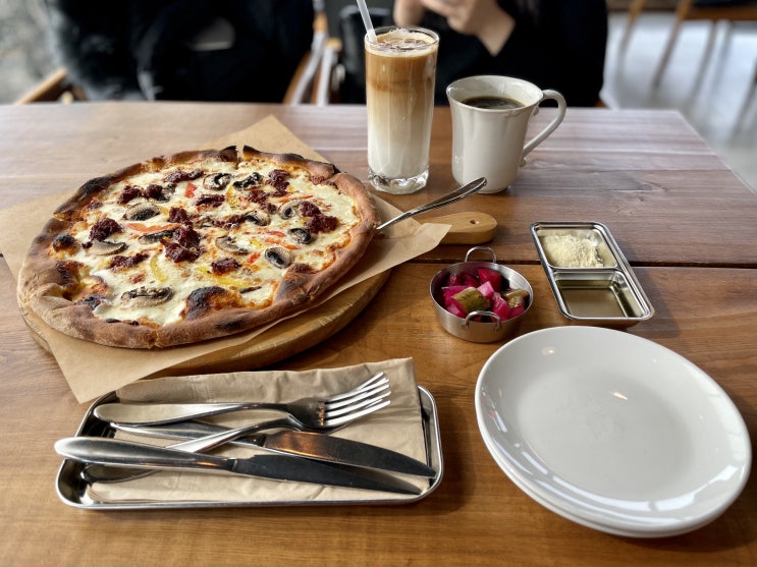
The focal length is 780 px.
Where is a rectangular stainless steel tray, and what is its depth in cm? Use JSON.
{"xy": [102, 429], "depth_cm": 50.1}
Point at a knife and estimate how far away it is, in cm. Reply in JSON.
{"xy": [226, 464], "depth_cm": 45.9}
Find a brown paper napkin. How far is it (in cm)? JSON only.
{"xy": [275, 389], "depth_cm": 51.2}
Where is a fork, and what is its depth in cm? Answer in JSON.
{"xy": [209, 440], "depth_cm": 47.5}
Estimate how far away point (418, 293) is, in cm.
63.3
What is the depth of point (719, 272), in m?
0.652
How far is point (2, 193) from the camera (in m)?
0.773
